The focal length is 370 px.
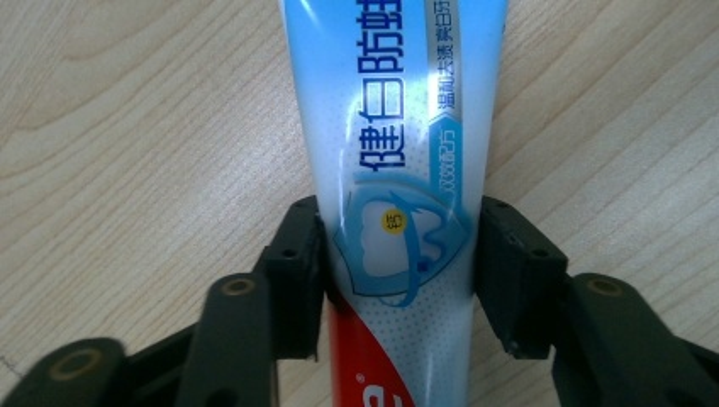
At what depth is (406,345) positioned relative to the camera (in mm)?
86

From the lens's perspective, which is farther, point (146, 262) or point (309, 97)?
point (146, 262)

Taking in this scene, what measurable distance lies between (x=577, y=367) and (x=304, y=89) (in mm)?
80

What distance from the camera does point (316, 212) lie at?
0.086 m

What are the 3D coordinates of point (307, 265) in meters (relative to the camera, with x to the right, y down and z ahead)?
(-0.010, 0.012, 0.070)

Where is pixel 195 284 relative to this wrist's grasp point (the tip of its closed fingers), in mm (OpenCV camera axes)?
(-65, 20, 10)

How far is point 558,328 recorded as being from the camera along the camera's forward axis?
0.069m

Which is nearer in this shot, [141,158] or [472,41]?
[472,41]

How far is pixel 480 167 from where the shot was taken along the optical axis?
0.078m

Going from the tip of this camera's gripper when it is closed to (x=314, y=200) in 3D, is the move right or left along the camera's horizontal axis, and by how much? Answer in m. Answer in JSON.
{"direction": "left", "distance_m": 0.022}

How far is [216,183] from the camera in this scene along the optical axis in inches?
4.50

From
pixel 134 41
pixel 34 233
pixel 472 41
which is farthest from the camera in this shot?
pixel 34 233

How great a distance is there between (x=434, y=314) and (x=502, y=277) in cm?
2.0

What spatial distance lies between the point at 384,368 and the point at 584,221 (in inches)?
2.71

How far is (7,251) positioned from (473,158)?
161mm

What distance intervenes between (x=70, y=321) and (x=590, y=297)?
0.542 ft

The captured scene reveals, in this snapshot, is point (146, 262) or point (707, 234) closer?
point (707, 234)

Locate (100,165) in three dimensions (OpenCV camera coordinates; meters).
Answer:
(-0.083, -0.012, 0.118)

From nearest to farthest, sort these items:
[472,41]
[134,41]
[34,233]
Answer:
[472,41]
[134,41]
[34,233]

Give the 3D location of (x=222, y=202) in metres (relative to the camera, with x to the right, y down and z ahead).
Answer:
(-0.043, 0.000, 0.116)

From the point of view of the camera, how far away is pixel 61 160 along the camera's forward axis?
0.119 m

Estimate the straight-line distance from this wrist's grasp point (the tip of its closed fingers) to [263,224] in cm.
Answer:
4.0

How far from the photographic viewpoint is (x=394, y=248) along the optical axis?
0.279 ft

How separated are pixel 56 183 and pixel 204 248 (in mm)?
54

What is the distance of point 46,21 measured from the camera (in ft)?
0.356

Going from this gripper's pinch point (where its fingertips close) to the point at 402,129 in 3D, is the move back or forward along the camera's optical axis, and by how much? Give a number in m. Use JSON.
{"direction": "back", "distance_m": 0.030}

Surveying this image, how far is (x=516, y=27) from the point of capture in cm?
9.4
